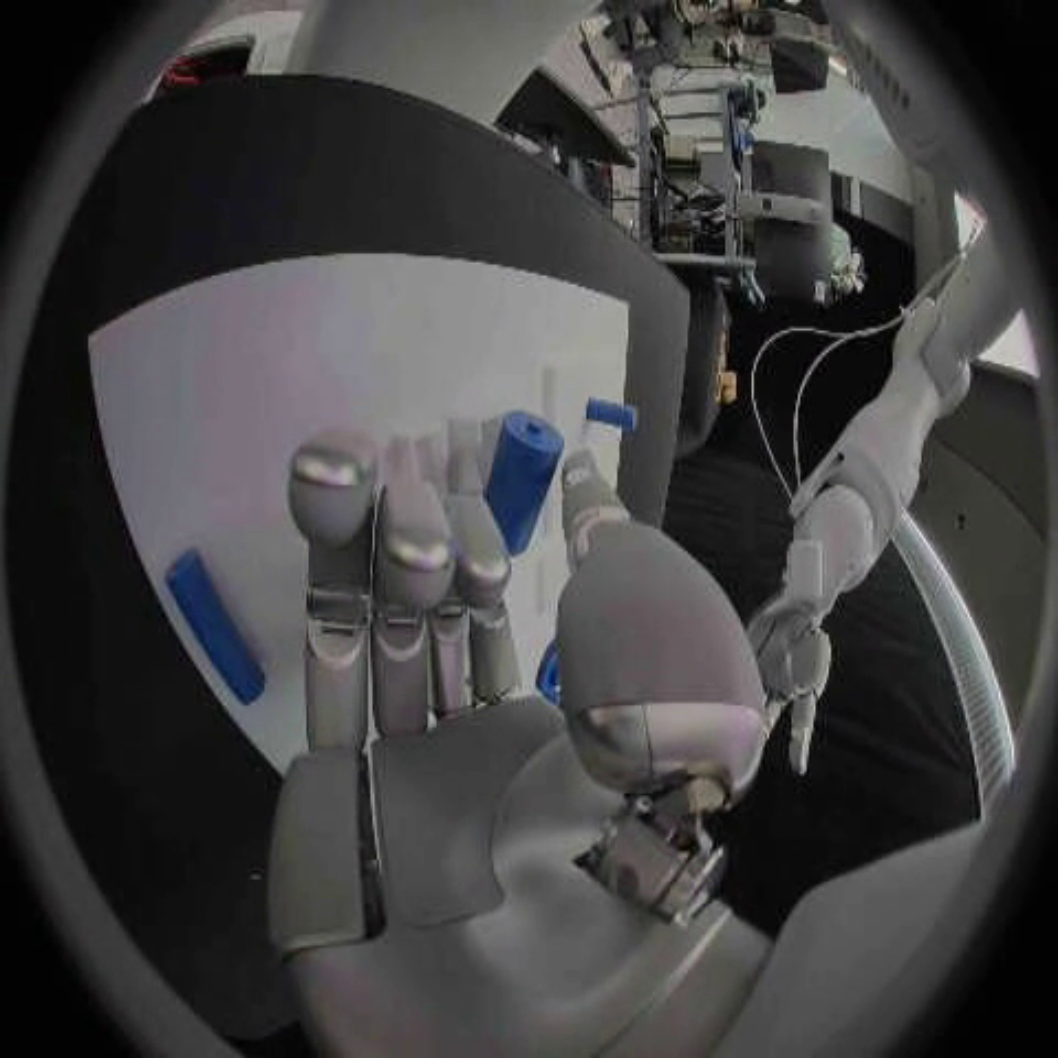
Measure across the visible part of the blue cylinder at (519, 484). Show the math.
True span ~ 3.2 cm
Opposite edges: (489, 474), (547, 493)
Apparent span = sqrt((547 - 489)**2 + (493 - 474)**2) = 61 px
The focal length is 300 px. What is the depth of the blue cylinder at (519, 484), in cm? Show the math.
Distance from the camera = focal length * true span / apparent span = 300 * 3.2 / 61 = 15.7 cm
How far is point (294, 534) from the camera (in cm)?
10.0
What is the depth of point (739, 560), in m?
1.368
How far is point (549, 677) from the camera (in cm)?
29.9
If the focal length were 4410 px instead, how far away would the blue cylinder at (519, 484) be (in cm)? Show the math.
Distance from the camera = focal length * true span / apparent span = 4410 * 3.2 / 61 = 231.3 cm
